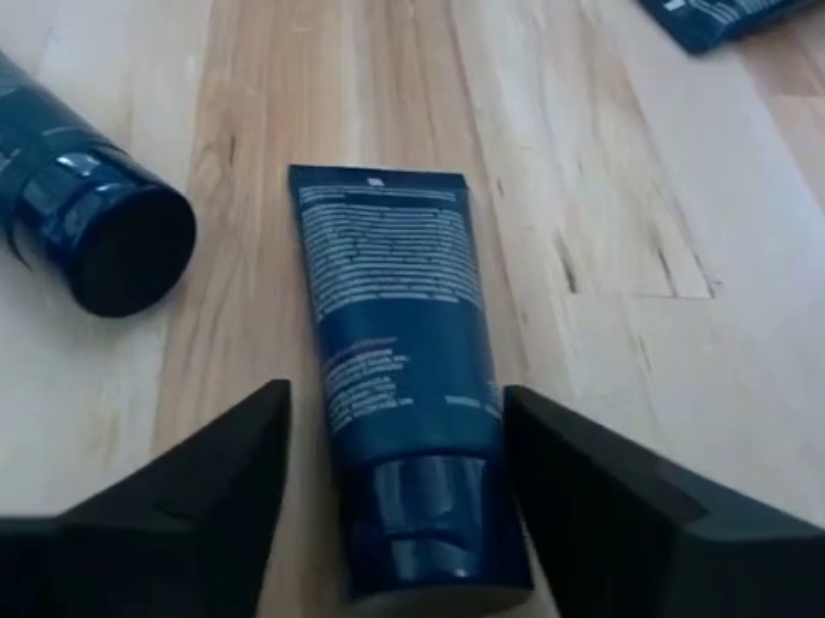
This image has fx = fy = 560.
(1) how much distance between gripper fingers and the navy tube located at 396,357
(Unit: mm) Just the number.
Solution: 17
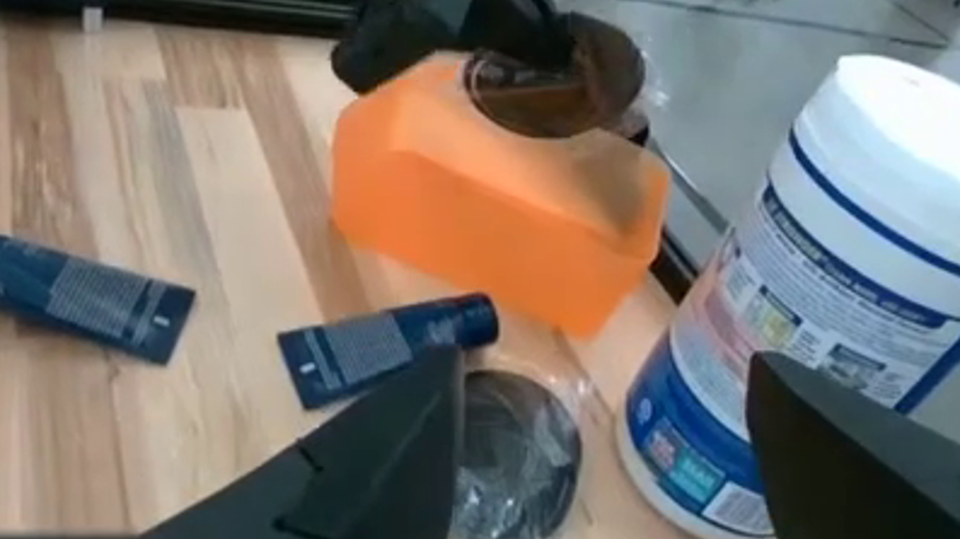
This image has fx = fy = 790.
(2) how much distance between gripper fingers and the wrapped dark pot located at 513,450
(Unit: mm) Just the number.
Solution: 269
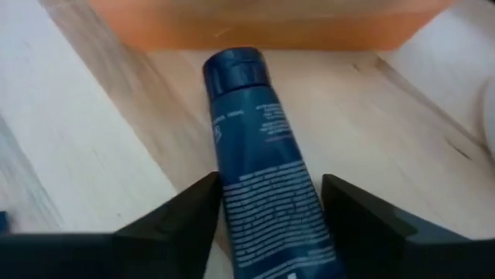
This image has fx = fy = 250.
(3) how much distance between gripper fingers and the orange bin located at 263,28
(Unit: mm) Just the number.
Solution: 76
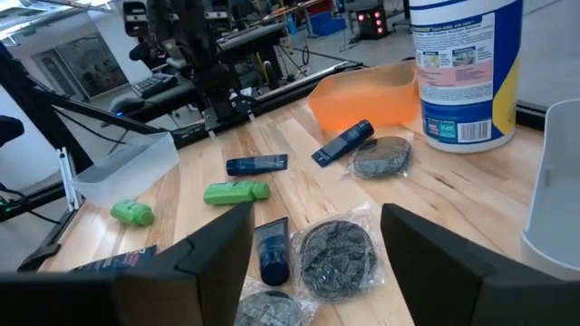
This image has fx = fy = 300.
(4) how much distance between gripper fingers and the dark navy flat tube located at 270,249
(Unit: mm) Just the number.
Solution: 208
